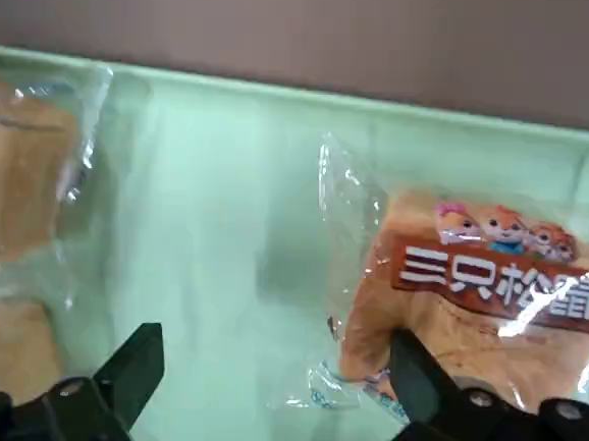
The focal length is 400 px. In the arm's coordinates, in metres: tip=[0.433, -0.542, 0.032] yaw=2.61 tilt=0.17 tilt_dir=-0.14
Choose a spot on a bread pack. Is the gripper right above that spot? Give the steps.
Bread pack: at (512, 300)
Going straight down, the gripper lands at: (295, 299)
Error right in the picture ~ 0.080 m
Error up in the picture ~ 0.022 m
Picture right, in the arm's axes = (cos(yaw), sin(yaw)) = (cos(2.61), sin(2.61)) = (-0.862, 0.507)
Picture up, in the arm's axes = (-sin(yaw), cos(yaw)) = (-0.507, -0.862)
Move = error right * picture right + error up * picture up = 0.080 * (-0.862, 0.507) + 0.022 * (-0.507, -0.862) = (-0.080, 0.022) m
Goal = tip + move = (0.433, -0.542) + (-0.080, 0.022) = (0.353, -0.520) m
Length of the move = sqrt((-0.080)**2 + 0.022**2) = 0.083 m
Lined up (within 0.02 m)? 0.083 >= 0.02, so no
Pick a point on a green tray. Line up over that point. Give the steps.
Green tray: at (202, 206)
Going straight down, the gripper lands at: (295, 299)
Error right in the picture ~ -0.045 m
Error up in the picture ~ 0.042 m
Picture right, in the arm's axes = (cos(yaw), sin(yaw)) = (cos(2.61), sin(2.61)) = (-0.862, 0.507)
Picture up, in the arm's axes = (-sin(yaw), cos(yaw)) = (-0.507, -0.862)
Move = error right * picture right + error up * picture up = -0.045 * (-0.862, 0.507) + 0.042 * (-0.507, -0.862) = (0.017, -0.059) m
Goal = tip + move = (0.433, -0.542) + (0.017, -0.059) = (0.450, -0.601) m
Length of the move = sqrt(0.017**2 + (-0.059)**2) = 0.061 m
Already lined up (within 0.02 m)? 0.061 >= 0.02, so no
